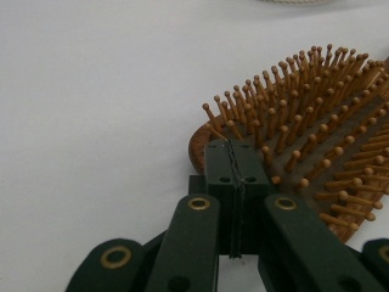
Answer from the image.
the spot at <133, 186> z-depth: 13.1 cm
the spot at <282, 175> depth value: 10.4 cm
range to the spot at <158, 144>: 14.9 cm
